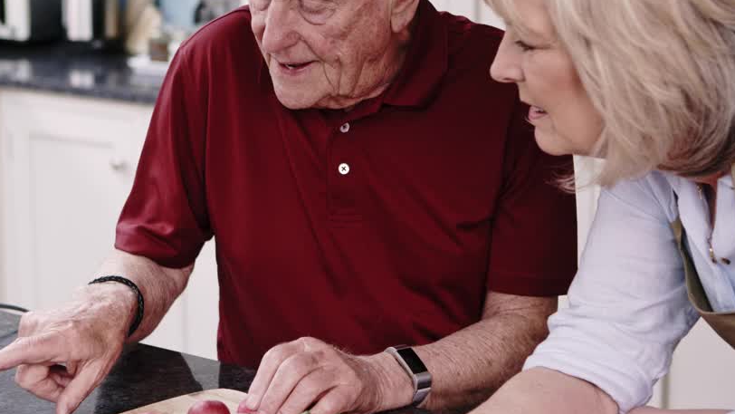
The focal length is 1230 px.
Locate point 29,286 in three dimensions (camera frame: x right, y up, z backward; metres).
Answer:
(-0.96, -0.23, -3.51)

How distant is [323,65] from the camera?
160 centimetres

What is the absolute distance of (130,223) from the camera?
68.6 inches

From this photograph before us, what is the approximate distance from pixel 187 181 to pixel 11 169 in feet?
6.04

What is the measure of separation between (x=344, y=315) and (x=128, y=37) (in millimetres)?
2349

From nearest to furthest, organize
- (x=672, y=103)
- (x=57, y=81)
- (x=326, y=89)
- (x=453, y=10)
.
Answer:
1. (x=672, y=103)
2. (x=326, y=89)
3. (x=453, y=10)
4. (x=57, y=81)

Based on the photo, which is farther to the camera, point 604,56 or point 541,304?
point 541,304

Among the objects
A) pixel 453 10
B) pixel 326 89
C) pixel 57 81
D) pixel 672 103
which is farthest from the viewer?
pixel 57 81

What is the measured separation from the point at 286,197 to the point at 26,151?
1880 millimetres

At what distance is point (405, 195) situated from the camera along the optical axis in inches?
66.2

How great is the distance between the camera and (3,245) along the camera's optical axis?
3534 mm

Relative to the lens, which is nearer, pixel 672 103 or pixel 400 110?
pixel 672 103

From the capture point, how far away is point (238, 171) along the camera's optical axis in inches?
68.2

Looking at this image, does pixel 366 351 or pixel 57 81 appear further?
pixel 57 81

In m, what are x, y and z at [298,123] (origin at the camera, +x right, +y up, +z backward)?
(-0.10, 0.12, -1.71)

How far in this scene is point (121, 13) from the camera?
12.6ft

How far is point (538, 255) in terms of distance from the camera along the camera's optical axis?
5.43 feet

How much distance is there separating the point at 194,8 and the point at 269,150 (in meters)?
2.13

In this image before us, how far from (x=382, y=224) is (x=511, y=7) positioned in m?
0.57

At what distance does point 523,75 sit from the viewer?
1.21 m

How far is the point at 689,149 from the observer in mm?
1187

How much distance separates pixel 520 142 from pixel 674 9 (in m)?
0.59

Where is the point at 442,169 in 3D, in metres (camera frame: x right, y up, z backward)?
(0.10, 0.05, -1.68)
